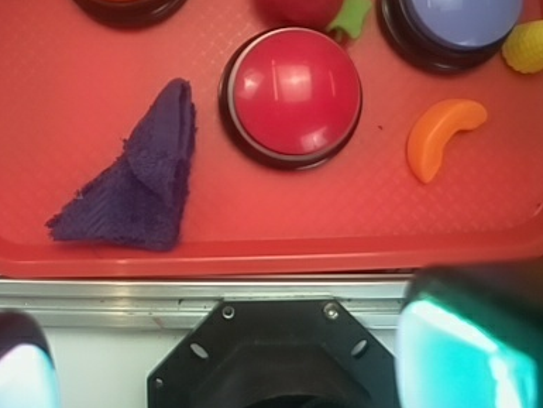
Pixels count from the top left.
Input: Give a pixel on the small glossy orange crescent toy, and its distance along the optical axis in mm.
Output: column 444, row 137, 289 mm
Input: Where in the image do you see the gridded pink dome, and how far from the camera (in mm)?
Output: not in the image
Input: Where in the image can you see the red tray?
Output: column 6, row 110
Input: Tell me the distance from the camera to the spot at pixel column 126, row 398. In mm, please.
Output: 285
